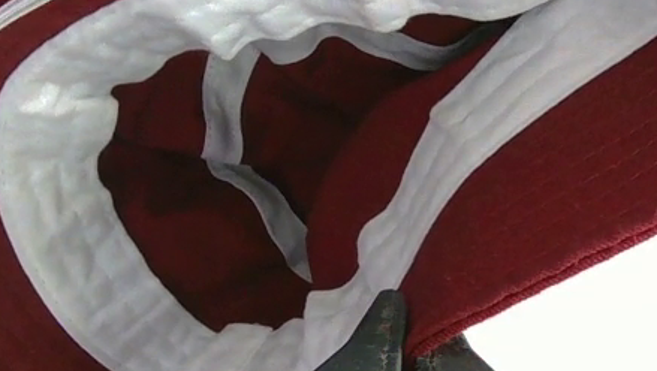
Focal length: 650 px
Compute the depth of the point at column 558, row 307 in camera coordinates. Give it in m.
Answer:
About 0.735 metres.
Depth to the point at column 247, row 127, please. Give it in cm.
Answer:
About 21.2 centimetres.
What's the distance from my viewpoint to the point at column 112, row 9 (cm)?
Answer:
About 16.3 centimetres.
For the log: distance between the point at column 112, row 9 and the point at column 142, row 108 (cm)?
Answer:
About 4.1 centimetres.
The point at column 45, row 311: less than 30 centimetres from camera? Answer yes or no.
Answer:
Yes.
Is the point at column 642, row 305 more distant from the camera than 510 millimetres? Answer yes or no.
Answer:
Yes.
